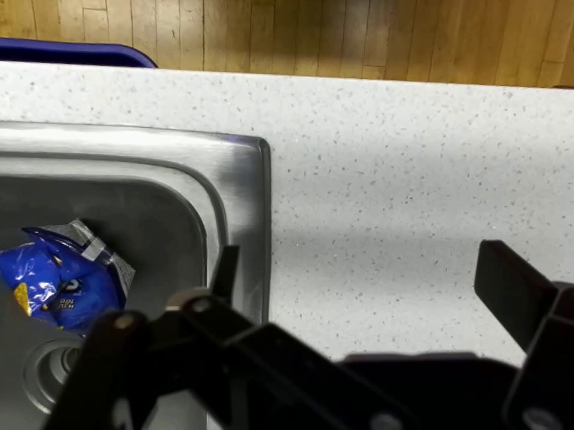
Query: What's the depth of the packet seen at (61, 280) in this frame? Reply in plain English.
Result: Roughly 0.406 m.
Query: How far from the camera would you say the point at (318, 125) is? Reply in plain English.
Result: Looks like 0.310 m.
Query: i need the depth for the point at (463, 76)
Reply in plain English.
Result: The depth is 1.188 m.
Query: what depth is the point at (280, 283) at
Reply in plain English.
Result: I'd estimate 0.350 m.
Query: depth check: the point at (272, 151) beyond the point at (296, 386)?
Result: yes
Query: Quick check: how far is the point at (280, 283) from the packet seen at (61, 280)? Reply in plain English.
Result: About 0.213 m, straight-line.
Query: Guess how far the point at (99, 226) is from the lens. Reply in plain English.
Result: It's about 0.458 m away.
